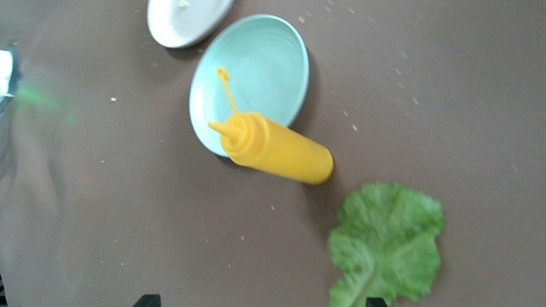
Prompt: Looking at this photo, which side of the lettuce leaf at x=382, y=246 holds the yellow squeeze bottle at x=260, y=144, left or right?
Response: Left

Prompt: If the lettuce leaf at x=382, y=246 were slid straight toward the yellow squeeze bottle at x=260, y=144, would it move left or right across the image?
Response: Left

